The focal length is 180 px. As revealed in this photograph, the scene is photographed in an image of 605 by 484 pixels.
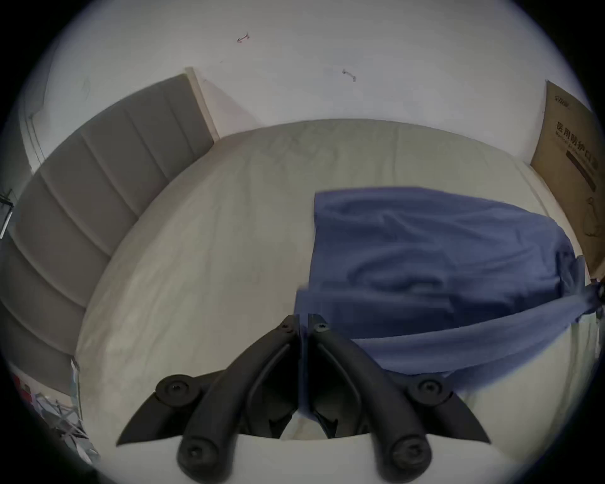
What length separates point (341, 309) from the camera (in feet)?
0.495

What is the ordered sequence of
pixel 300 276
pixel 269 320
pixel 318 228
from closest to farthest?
pixel 269 320, pixel 300 276, pixel 318 228

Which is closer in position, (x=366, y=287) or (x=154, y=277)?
(x=366, y=287)

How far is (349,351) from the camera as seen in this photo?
0.223 ft

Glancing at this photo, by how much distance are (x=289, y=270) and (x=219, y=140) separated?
0.739 m

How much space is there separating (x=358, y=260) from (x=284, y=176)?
22.0 cm

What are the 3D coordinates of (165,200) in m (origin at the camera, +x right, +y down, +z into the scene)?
(-0.370, -0.115, 0.383)

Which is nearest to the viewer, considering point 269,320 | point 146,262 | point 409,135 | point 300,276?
point 269,320

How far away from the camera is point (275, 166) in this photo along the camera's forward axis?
35.0 cm

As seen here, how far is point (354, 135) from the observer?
16.06 inches

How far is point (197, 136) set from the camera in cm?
54.8

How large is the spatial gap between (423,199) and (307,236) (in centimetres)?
17.1

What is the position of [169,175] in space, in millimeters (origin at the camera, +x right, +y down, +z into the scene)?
(-450, -230, 471)

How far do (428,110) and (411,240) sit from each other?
0.605 m

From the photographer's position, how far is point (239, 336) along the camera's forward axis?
0.511 ft

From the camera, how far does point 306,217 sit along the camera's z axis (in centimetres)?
24.0

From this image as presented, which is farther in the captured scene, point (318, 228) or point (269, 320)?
point (318, 228)

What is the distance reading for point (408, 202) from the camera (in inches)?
8.31

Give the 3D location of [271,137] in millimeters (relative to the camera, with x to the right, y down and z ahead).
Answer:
(-98, -326, 488)

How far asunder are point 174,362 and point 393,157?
0.490 m

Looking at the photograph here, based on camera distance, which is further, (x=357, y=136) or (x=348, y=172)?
(x=357, y=136)

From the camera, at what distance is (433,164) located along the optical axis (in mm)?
284

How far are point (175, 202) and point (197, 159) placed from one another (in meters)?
0.319
